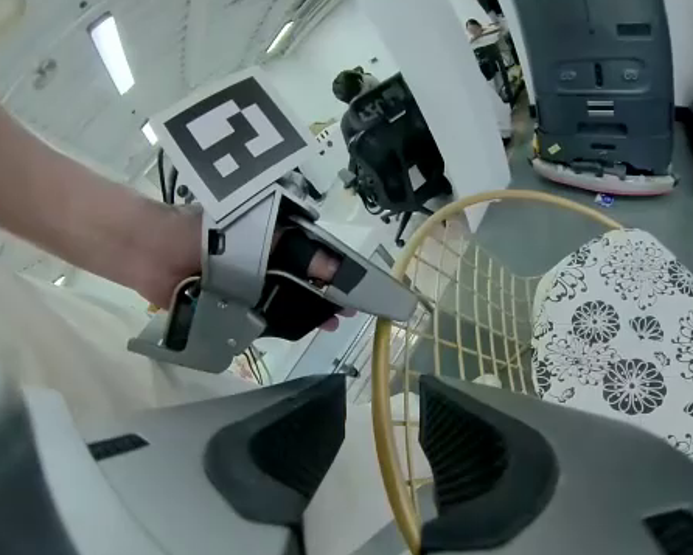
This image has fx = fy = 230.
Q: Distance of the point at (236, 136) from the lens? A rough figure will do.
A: 0.11 m
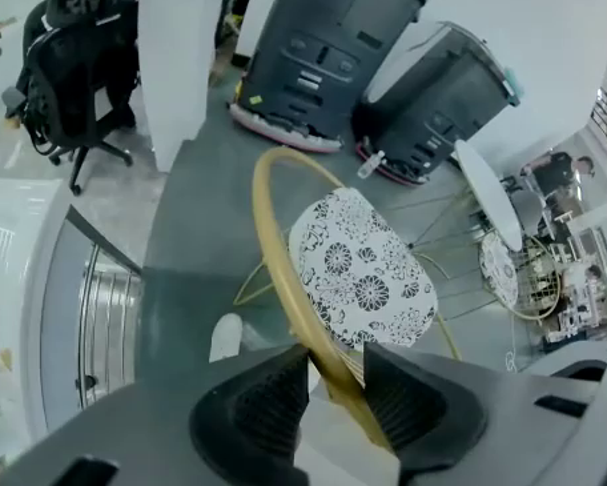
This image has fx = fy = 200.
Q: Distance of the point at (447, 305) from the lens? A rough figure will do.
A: 1.19 m
